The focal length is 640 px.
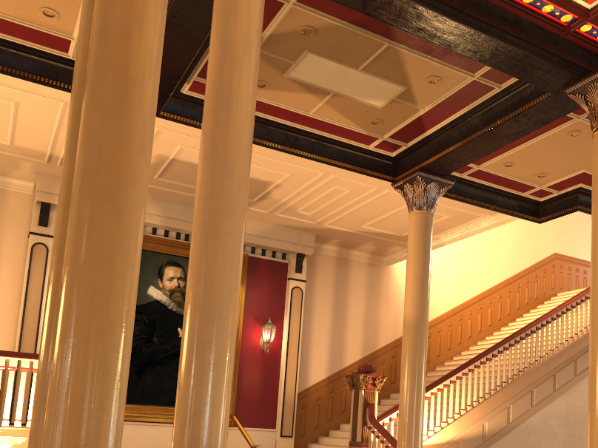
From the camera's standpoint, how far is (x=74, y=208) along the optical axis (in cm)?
321

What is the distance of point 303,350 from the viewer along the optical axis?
44.3ft

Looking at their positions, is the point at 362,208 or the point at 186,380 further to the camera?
the point at 362,208

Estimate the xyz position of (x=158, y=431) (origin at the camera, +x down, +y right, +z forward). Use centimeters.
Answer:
(379, -257, 1154)

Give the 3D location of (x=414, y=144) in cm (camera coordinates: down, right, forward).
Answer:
(-106, 157, 909)

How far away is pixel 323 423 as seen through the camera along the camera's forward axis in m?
13.2

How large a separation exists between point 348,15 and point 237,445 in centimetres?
840

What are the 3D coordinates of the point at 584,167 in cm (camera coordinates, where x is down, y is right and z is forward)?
(-81, 410, 939)

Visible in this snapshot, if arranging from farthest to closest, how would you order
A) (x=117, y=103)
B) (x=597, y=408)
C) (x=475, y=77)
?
1. (x=475, y=77)
2. (x=597, y=408)
3. (x=117, y=103)

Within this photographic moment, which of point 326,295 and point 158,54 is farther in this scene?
point 326,295

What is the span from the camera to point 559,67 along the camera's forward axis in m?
6.60

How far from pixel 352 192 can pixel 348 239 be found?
2.67 m

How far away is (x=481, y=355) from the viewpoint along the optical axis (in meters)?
10.8

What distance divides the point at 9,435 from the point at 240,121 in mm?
5133

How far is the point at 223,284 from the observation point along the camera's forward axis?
4.20 meters

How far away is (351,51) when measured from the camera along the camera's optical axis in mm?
7220

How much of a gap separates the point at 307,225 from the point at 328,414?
13.3 feet

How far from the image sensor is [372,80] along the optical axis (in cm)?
771

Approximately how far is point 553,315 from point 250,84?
905cm

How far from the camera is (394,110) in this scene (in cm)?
831

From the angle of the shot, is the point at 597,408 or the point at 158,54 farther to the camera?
the point at 597,408

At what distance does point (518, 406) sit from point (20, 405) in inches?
315

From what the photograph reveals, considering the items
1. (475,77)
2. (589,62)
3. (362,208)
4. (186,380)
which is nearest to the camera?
(186,380)
